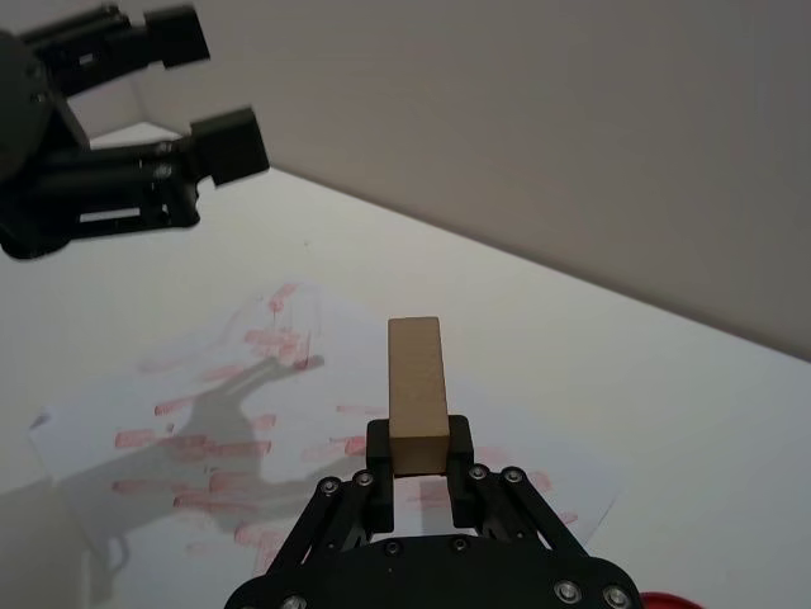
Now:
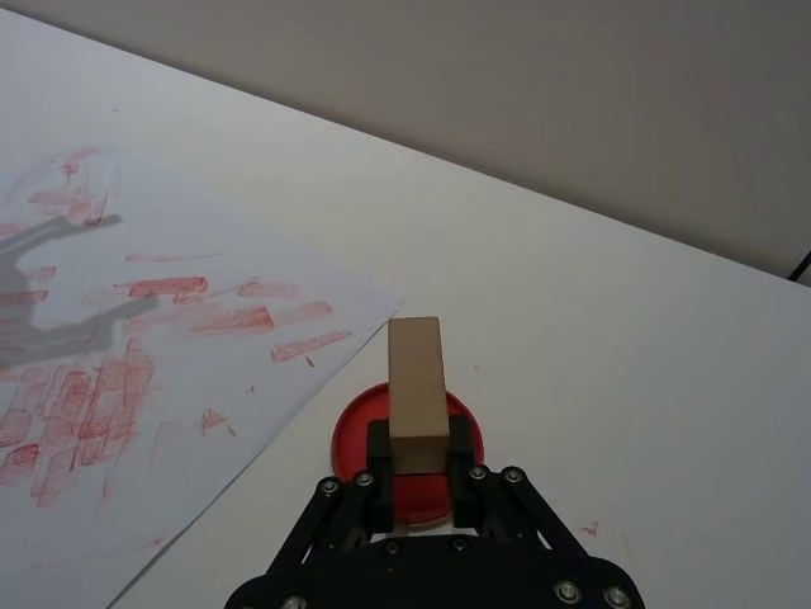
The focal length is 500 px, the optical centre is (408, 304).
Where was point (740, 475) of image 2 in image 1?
out of view
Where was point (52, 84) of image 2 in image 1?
[251, 218]
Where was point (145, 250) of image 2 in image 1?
[352, 399]
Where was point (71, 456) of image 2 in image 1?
out of view
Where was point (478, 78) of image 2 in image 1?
[675, 220]
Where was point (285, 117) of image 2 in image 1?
[461, 249]
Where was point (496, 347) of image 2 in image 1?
[743, 542]
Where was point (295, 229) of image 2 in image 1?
[494, 379]
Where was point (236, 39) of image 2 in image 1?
[413, 174]
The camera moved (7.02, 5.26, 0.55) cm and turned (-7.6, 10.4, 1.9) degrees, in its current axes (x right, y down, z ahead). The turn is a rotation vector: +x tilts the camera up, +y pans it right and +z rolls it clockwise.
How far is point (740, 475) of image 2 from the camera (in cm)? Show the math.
Same point in image 1: out of view, so can't triangulate
Depth ≈ 22.7 cm
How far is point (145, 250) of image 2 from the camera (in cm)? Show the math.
Same point in image 1: (352, 399)
Lens distortion: small
With the camera's turn undone = (352, 399) rotated by (7.6, -10.4, -1.9) degrees = (261, 337)
Disparity in x = 261 − 145 = 116 px
Pixels from centre = 261 − 408 = -147 px
Depth = (focal length × move right − pixels from centre × move ahead) / disparity = (500 × 7.02 − (-147) × 0.55) / 116 = (3510 − (-80.85)) / 116 = 3590.85 / 116 = 31.0 cm
